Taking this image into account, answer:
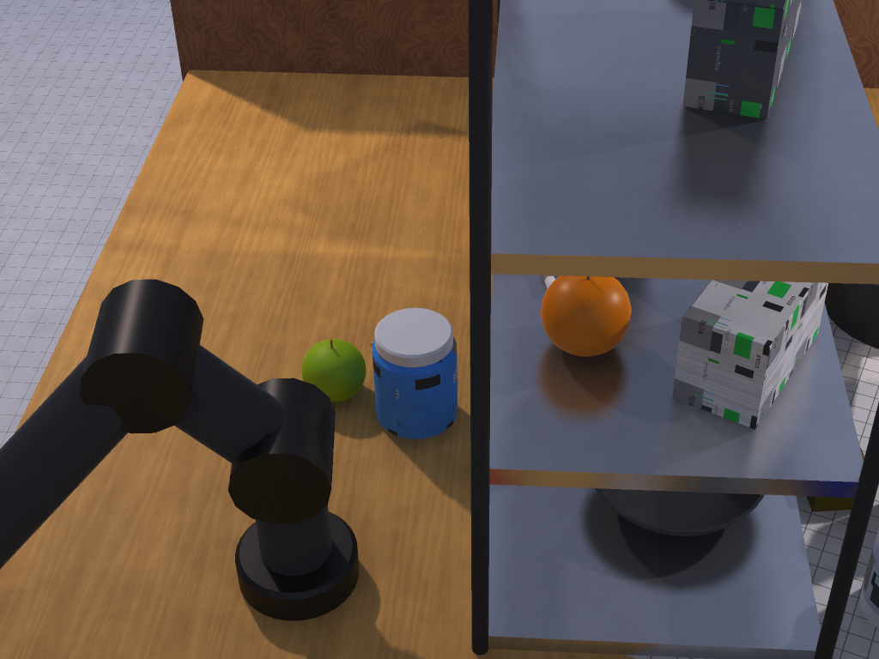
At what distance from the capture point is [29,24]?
3.371m

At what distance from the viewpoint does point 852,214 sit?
87.0 centimetres

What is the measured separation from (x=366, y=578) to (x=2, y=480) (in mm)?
328

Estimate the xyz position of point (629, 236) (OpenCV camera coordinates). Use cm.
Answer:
(12.1, -5.9, 85.6)

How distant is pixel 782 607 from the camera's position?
110.3cm

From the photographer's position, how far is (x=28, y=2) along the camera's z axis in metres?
3.469

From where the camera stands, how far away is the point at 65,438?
0.974 metres

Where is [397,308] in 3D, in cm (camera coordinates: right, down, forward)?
(-4.5, -2.3, 144.4)

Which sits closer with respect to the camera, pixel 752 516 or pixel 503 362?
pixel 503 362

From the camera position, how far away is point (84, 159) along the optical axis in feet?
9.432

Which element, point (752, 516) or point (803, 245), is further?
point (752, 516)

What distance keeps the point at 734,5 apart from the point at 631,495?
463mm

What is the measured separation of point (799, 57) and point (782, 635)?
0.457 m

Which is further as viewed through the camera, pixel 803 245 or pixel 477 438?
pixel 477 438

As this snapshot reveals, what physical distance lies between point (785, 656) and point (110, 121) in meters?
2.284

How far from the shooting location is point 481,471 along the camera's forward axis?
3.145ft

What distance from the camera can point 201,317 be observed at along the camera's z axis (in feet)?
3.370
